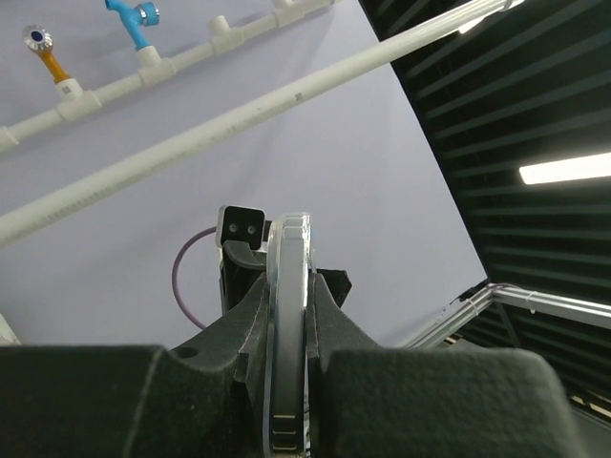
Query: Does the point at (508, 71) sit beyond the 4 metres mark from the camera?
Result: No
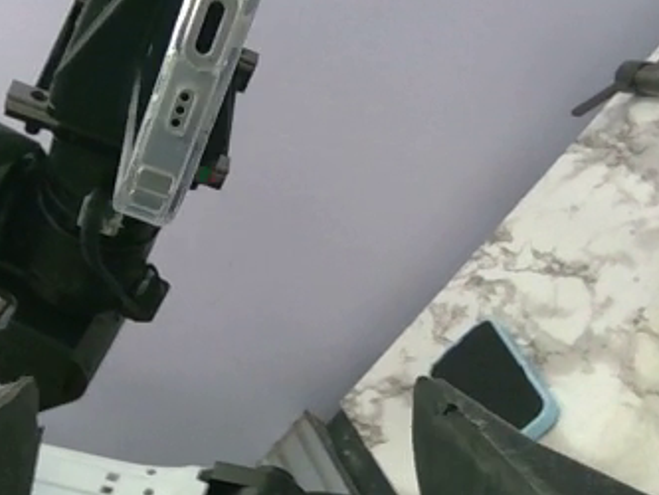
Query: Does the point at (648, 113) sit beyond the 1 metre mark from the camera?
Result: No
